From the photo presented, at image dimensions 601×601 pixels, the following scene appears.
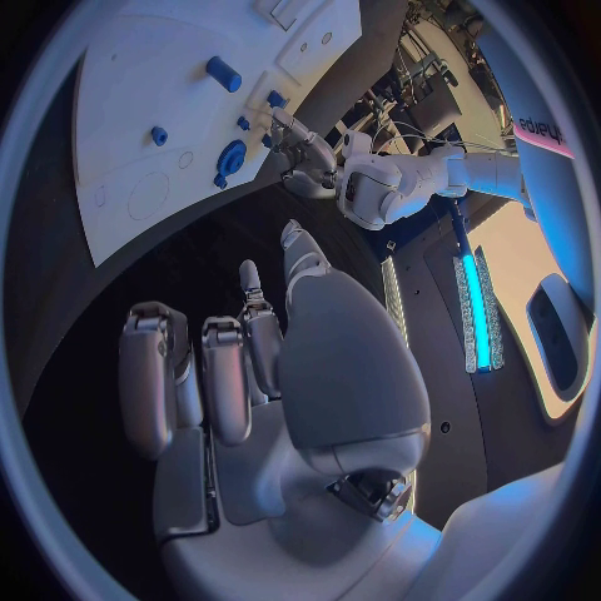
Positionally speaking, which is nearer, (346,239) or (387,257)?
(346,239)

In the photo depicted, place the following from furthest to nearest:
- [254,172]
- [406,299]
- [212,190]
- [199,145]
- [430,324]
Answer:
[406,299], [430,324], [254,172], [212,190], [199,145]

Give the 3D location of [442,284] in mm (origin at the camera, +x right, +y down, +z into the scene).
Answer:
(1581, -136, 1412)

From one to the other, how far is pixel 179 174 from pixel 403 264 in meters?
2.652

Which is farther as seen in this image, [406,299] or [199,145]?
[406,299]

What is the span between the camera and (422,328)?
54.55 inches

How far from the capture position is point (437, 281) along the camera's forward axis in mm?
1496

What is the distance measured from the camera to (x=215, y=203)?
0.358m

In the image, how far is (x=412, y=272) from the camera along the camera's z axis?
1918 millimetres

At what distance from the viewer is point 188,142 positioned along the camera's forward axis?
15.0cm

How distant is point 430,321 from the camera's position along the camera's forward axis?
1.353m

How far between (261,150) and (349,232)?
208.6 cm

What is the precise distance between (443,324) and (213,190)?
1.822 meters

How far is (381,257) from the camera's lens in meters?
2.666

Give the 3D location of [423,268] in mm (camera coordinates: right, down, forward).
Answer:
(1630, -327, 1776)

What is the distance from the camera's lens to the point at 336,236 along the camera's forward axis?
1.810 metres

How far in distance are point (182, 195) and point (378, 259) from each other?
300.0 cm

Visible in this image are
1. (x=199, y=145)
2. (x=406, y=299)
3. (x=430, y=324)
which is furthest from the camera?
(x=406, y=299)

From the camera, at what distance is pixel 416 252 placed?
2.053 m

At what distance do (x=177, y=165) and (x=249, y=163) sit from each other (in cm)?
20.5

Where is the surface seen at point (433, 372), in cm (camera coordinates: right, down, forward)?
(114.4, 47.9, 107.7)

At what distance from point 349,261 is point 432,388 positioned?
1.332 m

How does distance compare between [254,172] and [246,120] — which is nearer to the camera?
[246,120]
